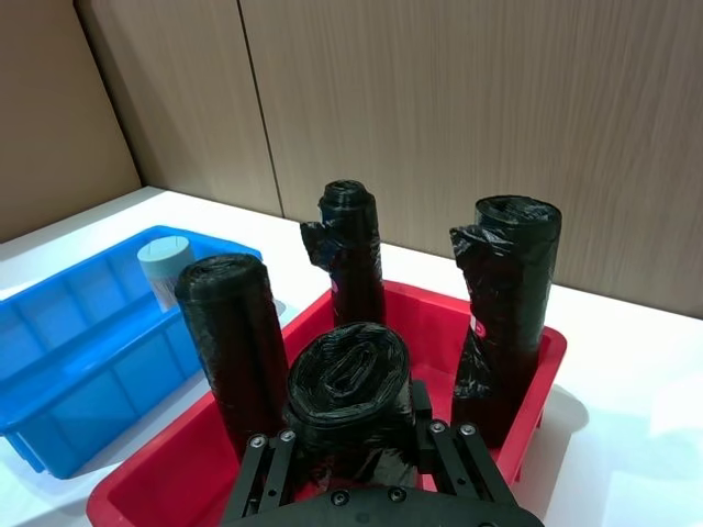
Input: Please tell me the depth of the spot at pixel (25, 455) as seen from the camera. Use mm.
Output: About 295mm.
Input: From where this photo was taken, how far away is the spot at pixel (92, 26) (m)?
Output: About 0.723m.
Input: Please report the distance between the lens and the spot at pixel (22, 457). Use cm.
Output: About 30.4cm.
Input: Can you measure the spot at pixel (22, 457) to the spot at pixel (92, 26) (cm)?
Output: About 71.1cm.
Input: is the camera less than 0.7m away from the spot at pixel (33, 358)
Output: Yes.
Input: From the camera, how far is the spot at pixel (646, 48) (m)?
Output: About 0.315m.
